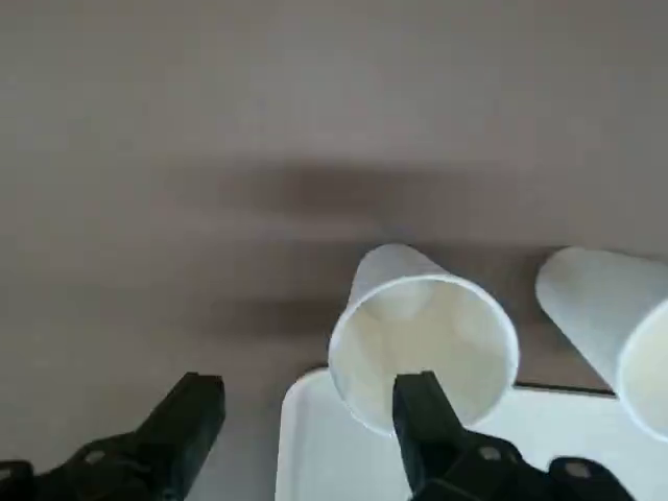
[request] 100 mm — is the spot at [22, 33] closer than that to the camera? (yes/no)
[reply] no
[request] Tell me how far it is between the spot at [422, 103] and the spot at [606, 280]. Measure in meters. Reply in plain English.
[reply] In the real scene, the spot at [422, 103] and the spot at [606, 280] are separated by 0.139 m, point to point.
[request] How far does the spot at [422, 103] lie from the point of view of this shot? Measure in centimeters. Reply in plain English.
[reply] Along the camera's viewing axis, the spot at [422, 103] is 24.1 cm out.
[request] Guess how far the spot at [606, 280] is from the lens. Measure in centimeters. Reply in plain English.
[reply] The spot at [606, 280] lies at roughly 19.8 cm from the camera.
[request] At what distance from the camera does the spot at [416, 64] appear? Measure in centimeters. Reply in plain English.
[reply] The spot at [416, 64] has a depth from the camera of 23.5 cm.
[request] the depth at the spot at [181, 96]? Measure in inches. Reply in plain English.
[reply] In camera coordinates, the spot at [181, 96] has a depth of 9.5 in.
